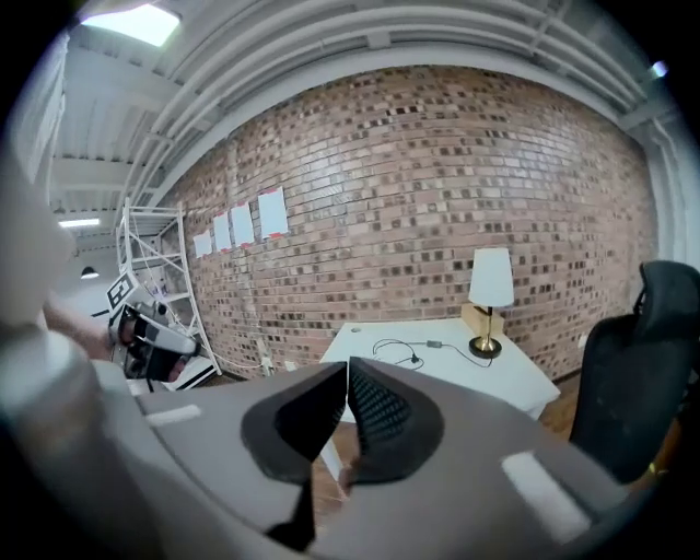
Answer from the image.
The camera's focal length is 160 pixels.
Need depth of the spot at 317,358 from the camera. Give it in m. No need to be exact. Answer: 1.09 metres
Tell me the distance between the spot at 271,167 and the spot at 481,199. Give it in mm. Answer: 1267 millimetres
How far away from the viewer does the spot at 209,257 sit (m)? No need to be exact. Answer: 1.23 metres
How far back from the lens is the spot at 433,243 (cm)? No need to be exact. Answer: 78 centimetres
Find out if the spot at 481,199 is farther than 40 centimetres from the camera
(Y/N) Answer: Y
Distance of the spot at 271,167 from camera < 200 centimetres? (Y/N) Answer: Y
